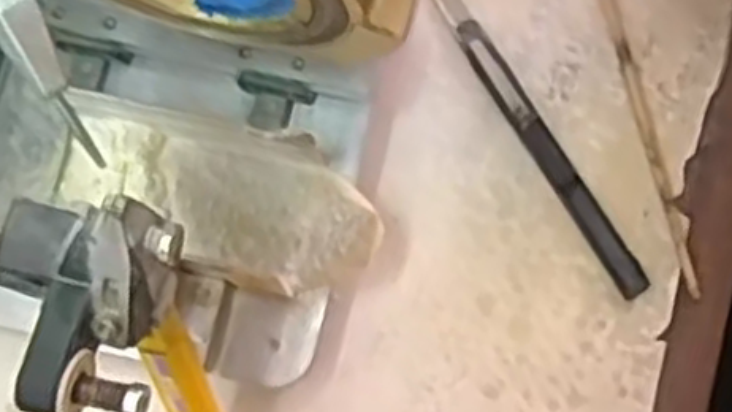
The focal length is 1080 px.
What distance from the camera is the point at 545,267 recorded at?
0.416 m

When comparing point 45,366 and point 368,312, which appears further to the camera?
point 368,312

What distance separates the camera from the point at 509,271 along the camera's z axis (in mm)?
417

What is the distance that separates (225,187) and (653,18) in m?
0.184

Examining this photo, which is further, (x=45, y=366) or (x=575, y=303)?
(x=575, y=303)

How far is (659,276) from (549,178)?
57 mm

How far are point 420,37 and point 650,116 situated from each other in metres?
0.097

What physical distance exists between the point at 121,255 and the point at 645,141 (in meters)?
0.220

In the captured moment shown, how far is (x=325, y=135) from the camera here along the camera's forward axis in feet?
1.358

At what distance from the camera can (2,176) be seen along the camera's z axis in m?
0.391

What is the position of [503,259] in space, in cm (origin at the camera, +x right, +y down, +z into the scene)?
(5.3, 2.1, 41.9)

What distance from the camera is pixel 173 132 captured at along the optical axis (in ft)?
1.358

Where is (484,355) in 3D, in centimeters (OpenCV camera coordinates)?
(4.5, 5.7, 41.1)

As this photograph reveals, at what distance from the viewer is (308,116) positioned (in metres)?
0.414

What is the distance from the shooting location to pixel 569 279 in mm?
412

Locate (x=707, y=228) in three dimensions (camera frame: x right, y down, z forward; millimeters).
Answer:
(134, 9, 415)

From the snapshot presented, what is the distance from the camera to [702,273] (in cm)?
40.9

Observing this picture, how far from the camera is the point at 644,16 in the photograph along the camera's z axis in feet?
1.416

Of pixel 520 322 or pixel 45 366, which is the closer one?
pixel 45 366

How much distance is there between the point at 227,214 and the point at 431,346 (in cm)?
9.2

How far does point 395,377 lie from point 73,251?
153 mm
